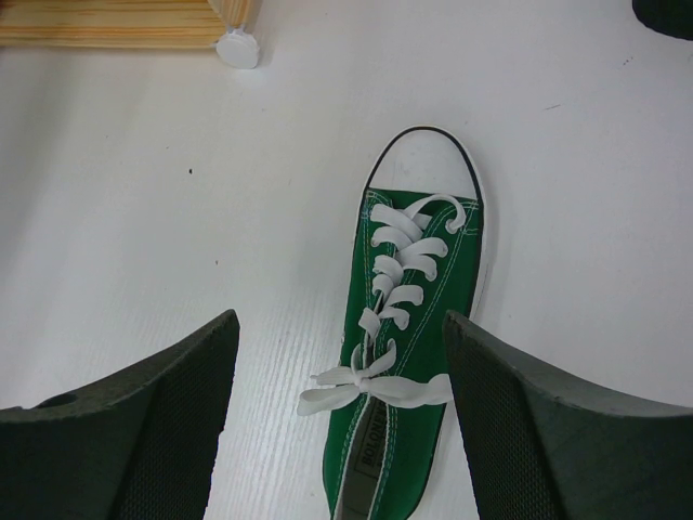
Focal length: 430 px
Is a small rightward camera yaw a good way to centre the white round corner connector?
no
Would a person facing the camera need to reach to their left to get the white round corner connector?
no
Would the white round corner connector need a longer hook than the green sneaker to pull it in to the camera?
yes
If the photo were flipped upside down, which of the green sneaker or the white round corner connector would end up nearer the top edge?
the green sneaker
A robot reported the green sneaker as the less distant object compared with the white round corner connector. Was that report accurate?
yes
If this image were spun half a turn, would the gripper appear left of the green sneaker?
no
